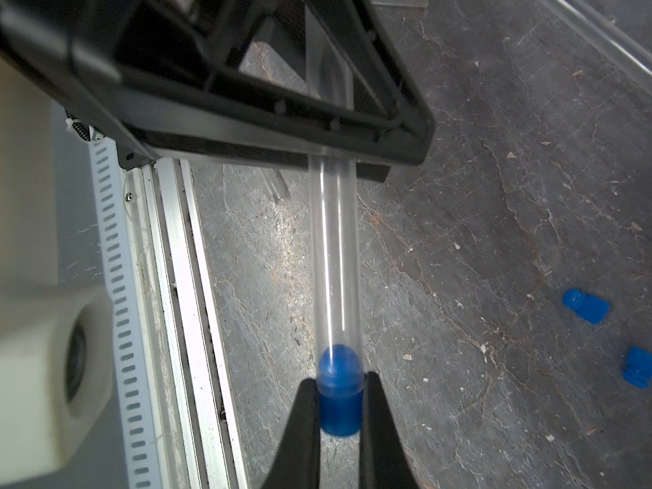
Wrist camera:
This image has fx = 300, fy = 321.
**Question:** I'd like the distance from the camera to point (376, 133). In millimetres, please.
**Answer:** Approximately 84 millimetres.

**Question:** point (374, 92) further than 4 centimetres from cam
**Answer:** Yes.

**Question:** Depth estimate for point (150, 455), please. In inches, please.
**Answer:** Approximately 12 inches.

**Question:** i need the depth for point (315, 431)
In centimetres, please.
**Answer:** Approximately 8 centimetres.

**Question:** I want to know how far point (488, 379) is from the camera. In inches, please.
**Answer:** Approximately 8 inches.

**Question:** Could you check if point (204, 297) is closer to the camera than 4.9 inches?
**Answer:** No.

